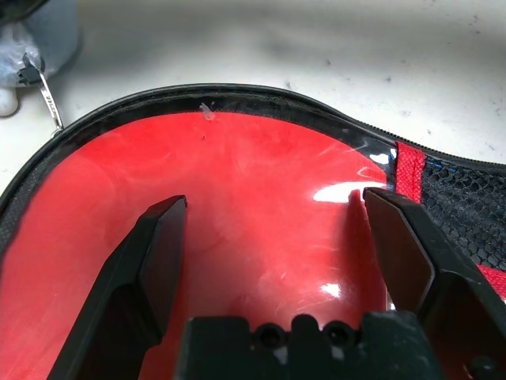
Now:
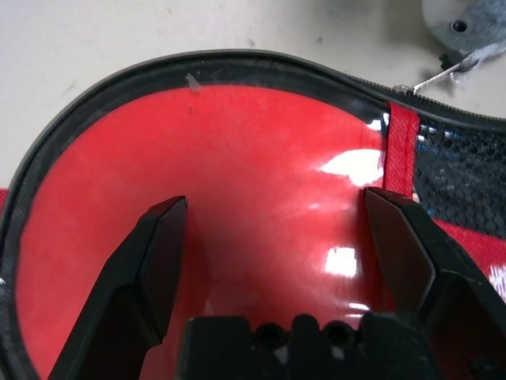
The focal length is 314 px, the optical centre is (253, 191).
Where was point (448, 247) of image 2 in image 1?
on the gripper
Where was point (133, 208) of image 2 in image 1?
[200, 180]
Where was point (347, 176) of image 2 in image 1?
hidden
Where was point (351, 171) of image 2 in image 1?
hidden
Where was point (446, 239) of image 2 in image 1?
on the gripper
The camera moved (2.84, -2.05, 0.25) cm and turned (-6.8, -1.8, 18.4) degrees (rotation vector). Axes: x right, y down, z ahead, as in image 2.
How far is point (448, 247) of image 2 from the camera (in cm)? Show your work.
In image 1: it moves with the camera, so can't triangulate
Estimated depth ≈ 8.1 cm
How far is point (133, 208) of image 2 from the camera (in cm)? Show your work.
In image 1: (200, 180)
Lens distortion: small
Corrected for the turn = (200, 180) rotated by (6.8, 1.8, -18.4) degrees = (203, 159)
Parallax in x = 203 − 133 = 70 px
Pixels from centre = 203 − 253 = -50 px
Depth = (focal length × move right − pixels from centre × move ahead) ÷ parallax = (314 × 2.84 − (-50) × 0.25) ÷ 70 = (891.76 − (-12.5)) ÷ 70 = 904.26 ÷ 70 = 12.9 cm
